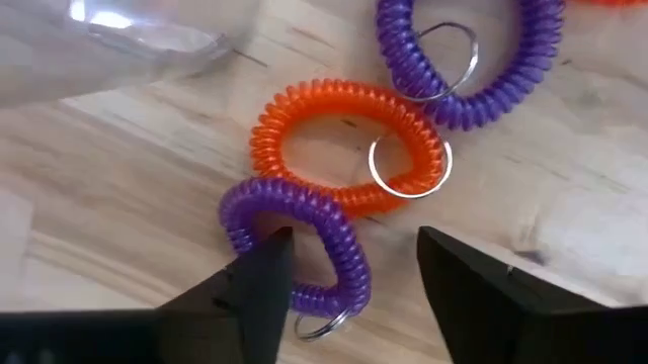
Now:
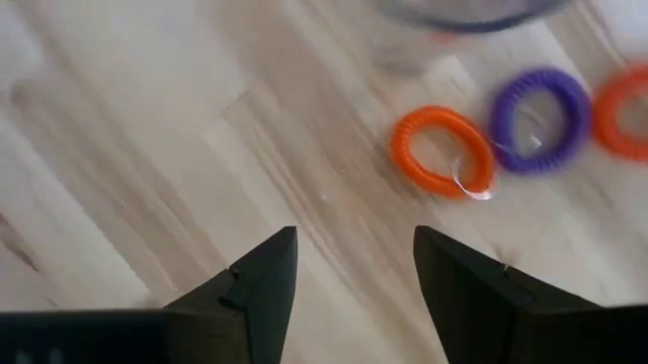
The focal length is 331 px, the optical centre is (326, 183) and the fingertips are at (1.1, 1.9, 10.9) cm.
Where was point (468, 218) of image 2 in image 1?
[439, 219]
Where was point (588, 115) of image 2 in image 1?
out of view
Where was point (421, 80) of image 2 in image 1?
[250, 56]
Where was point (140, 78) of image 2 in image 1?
out of view
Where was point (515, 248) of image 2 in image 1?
[527, 228]
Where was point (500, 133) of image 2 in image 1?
[415, 81]
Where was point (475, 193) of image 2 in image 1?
[422, 191]
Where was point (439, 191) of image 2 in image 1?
[367, 212]
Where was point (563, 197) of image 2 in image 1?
[565, 118]
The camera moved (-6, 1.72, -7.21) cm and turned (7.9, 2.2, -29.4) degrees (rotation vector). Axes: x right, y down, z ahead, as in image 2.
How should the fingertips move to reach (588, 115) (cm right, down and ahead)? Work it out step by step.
Same point in image 1: out of view, so can't triangulate
Estimated depth ≈ 16.5 cm
Right of the camera ≈ 13.3 cm
Down from the camera ≈ -3.4 cm
From the fingertips = (right, down, depth) - fingertips = (13.3, -3.4, 16.5) - (1.1, 1.9, 10.9) = (12.2, -5.3, 5.6) cm
Would closing now pinch that exact spot? no
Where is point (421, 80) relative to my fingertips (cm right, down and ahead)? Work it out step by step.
Same point in image 1: (250, 56)
Lens distortion: small
Without the rotation = (250, 56) rotated by (-7.9, -2.2, 29.4) degrees = (299, 81)
Parallax in x = 299 - 421 = -122 px
Pixels from centre = 299 - 326 = -27 px
Depth = (focal length × move right - pixels from centre × move ahead) / parallax = (331 × (-6) - (-27) × (-7.21)) / (-122) = (-1986 - 194.67) / (-122) = -2180.67 / (-122) = 17.9 cm
Right of the camera = (x - centre x) × depth / focal length = (421 - 326) × 17.9 / 331 = 5.1 cm
Down from the camera = (y - centre y) × depth / focal length = (80 - 183) × 17.9 / 331 = -5.6 cm
From the fingertips = (right, down, depth) - fingertips = (5.1, -5.6, 17.9) - (1.1, 1.9, 10.9) = (4.0, -7.5, 7.0) cm
Would closing now pinch that exact spot? no
